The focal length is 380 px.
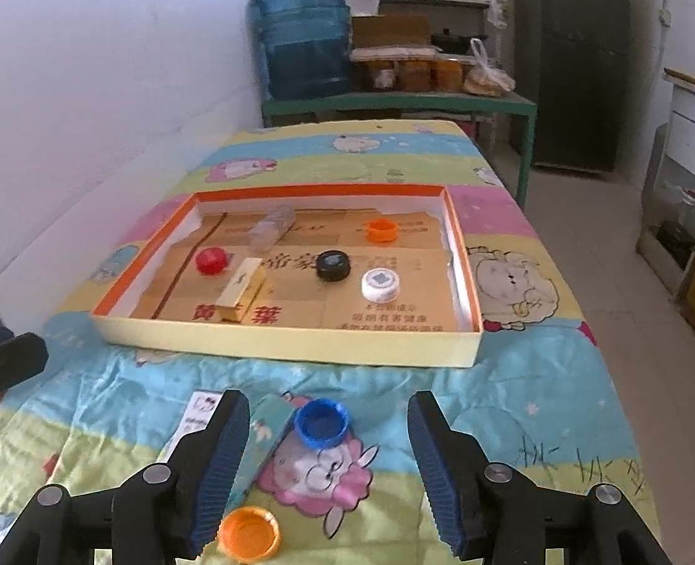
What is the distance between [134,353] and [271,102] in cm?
96.6

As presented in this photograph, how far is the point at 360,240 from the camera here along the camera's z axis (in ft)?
1.22

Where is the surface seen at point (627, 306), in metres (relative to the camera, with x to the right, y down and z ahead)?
(0.929, 0.067, 1.017)

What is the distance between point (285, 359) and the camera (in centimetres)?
26.2

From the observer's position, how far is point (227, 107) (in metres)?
0.79

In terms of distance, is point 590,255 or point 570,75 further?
point 570,75

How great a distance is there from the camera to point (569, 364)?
24.1cm

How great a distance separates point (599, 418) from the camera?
20.2cm

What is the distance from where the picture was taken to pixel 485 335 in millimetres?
271

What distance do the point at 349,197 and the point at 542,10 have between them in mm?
1854

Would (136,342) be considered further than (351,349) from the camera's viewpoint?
Yes

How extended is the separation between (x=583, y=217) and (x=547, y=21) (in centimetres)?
101.8

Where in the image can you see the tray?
(277, 344)

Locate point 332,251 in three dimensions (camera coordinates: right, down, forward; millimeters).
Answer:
(-13, -27, 334)

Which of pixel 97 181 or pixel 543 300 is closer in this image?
pixel 543 300

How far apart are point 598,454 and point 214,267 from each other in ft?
1.12

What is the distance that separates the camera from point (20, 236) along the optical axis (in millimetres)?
276

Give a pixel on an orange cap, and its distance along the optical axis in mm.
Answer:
(249, 534), 161 mm

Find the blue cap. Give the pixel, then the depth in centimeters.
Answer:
[321, 422], 21.8 centimeters

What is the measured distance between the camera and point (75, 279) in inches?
14.15

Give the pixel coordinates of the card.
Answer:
(196, 421)
